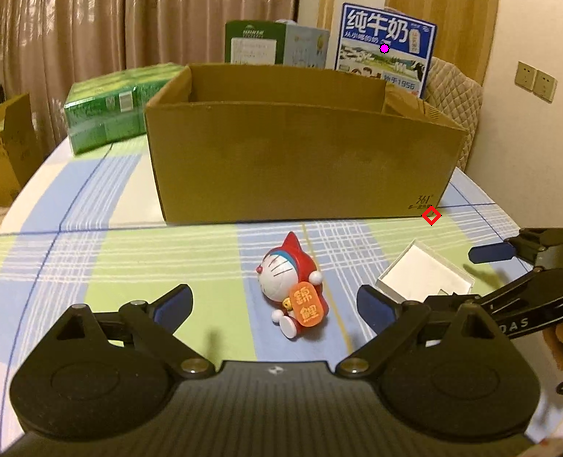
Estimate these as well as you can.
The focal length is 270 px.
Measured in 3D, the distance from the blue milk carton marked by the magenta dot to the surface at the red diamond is 424 millimetres.
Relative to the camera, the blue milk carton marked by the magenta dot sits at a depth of 487 millimetres.
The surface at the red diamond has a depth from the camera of 325 millimetres.
